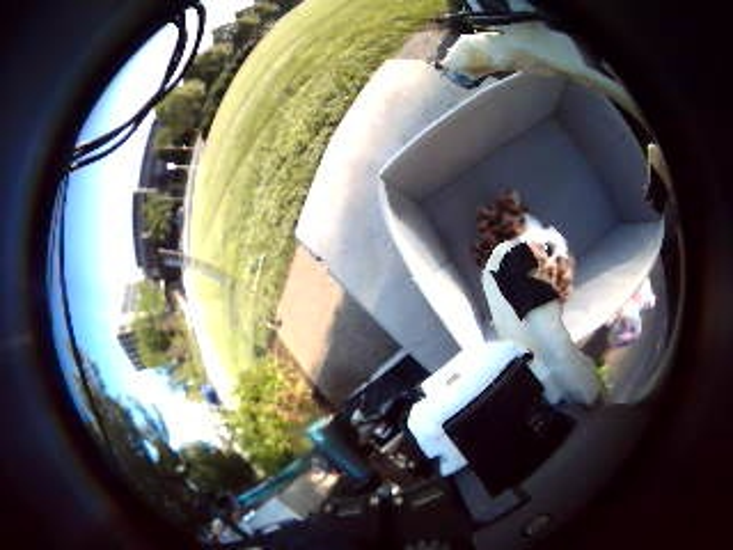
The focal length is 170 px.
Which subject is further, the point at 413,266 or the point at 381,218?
the point at 381,218

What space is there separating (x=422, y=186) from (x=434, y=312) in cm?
22.7

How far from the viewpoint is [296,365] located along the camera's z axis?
1729 millimetres

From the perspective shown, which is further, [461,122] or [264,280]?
[264,280]

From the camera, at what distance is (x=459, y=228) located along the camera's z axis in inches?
10.06

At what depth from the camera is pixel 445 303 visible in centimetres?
16.3

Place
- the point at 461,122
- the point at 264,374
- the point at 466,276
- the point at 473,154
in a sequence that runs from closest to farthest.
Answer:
1. the point at 461,122
2. the point at 473,154
3. the point at 466,276
4. the point at 264,374

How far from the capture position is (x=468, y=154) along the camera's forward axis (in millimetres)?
184

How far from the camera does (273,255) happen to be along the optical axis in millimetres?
1608

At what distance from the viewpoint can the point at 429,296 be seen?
15.8cm

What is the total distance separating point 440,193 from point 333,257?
293 millimetres

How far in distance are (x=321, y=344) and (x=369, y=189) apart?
1378mm

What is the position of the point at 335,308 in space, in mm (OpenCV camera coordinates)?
(-213, 270, 1238)

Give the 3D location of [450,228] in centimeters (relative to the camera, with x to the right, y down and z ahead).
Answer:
(13.8, -7.0, 26.3)

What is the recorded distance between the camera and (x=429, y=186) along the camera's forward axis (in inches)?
9.09

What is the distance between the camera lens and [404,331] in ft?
1.193

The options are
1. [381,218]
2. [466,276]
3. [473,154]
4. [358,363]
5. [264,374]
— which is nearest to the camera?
[473,154]

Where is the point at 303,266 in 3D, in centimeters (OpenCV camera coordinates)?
(-50.5, -3.2, 138.9)

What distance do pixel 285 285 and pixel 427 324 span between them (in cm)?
154.5

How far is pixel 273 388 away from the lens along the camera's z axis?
152.3 cm

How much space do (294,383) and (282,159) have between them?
2361 millimetres

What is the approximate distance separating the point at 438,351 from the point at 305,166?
4.819ft

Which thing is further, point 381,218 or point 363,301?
point 363,301
